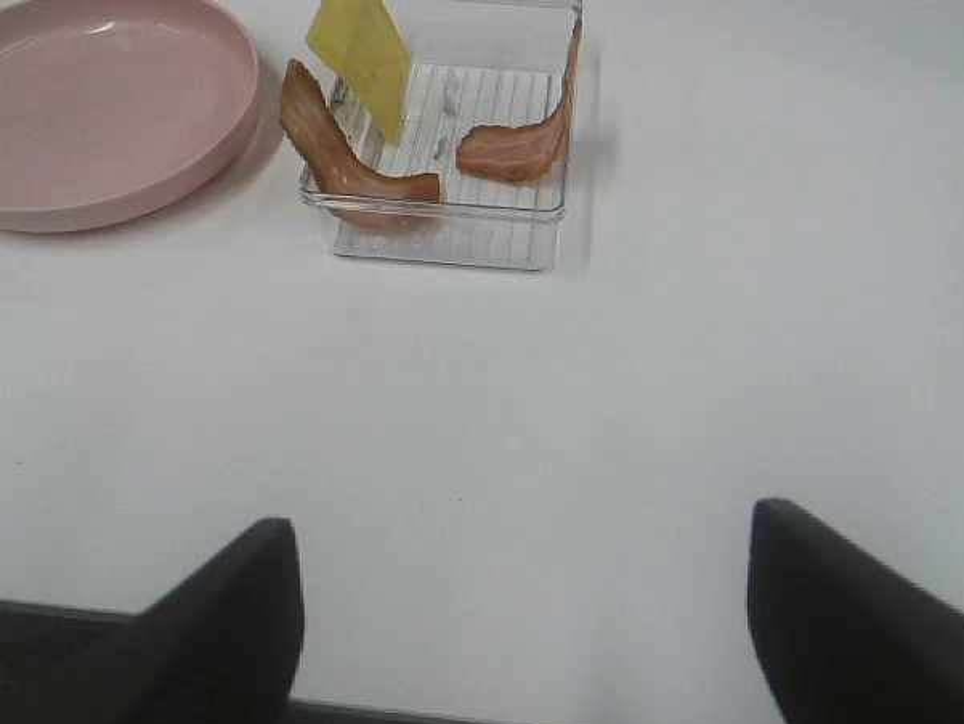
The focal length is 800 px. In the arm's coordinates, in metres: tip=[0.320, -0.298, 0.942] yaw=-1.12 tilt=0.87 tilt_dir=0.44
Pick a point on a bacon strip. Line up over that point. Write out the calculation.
Bacon strip: at (507, 153)
Where the gripper would land: (495, 707)
Error right in the image ~ 0.006 m
Error up in the image ~ 0.292 m
Image right, in the arm's axes = (cos(yaw), sin(yaw)) = (cos(-1.12), sin(-1.12)) = (0.436, -0.900)
Image up, in the arm's axes = (-sin(yaw), cos(yaw)) = (0.900, 0.436)
Move = error right * image right + error up * image up = 0.006 * (0.436, -0.900) + 0.292 * (0.900, 0.436) = (0.265, 0.122) m
New position = tip + move = (0.320, -0.298) + (0.265, 0.122) = (0.585, -0.176) m
Distance to move = sqrt(0.265**2 + 0.122**2) = 0.292 m
Already lined up (within 0.02 m)? 0.292 >= 0.02, so no
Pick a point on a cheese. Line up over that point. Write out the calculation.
Cheese: at (355, 39)
Where the gripper would land: (495, 707)
Error right in the image ~ -0.080 m
Error up in the image ~ 0.342 m
Image right, in the arm's axes = (cos(yaw), sin(yaw)) = (cos(-1.12), sin(-1.12)) = (0.436, -0.900)
Image up, in the arm's axes = (-sin(yaw), cos(yaw)) = (0.900, 0.436)
Move = error right * image right + error up * image up = -0.080 * (0.436, -0.900) + 0.342 * (0.900, 0.436) = (0.273, 0.221) m
New position = tip + move = (0.320, -0.298) + (0.273, 0.221) = (0.593, -0.077) m
Distance to move = sqrt(0.273**2 + 0.221**2) = 0.351 m
Already lined up (within 0.02 m)? 0.351 >= 0.02, so no
